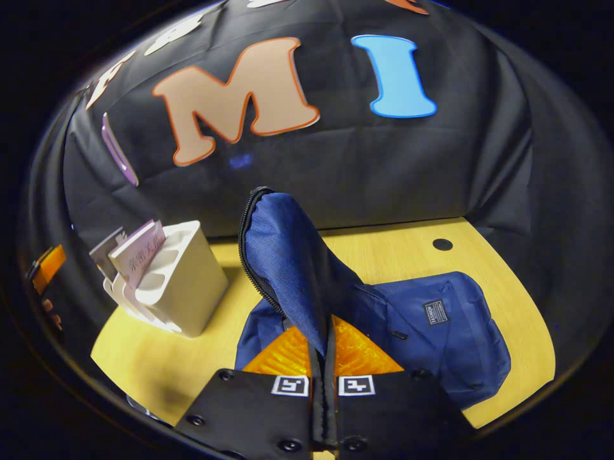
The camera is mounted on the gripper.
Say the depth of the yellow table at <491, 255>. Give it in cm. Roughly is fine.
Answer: 36
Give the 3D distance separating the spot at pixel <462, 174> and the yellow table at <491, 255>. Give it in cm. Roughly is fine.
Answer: 26
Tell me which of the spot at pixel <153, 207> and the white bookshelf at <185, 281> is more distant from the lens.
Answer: spot at pixel <153, 207>
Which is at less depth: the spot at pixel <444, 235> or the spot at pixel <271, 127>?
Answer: spot at pixel <271, 127>
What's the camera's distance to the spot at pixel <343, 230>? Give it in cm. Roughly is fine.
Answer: 57
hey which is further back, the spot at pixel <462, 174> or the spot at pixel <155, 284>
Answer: spot at pixel <462, 174>
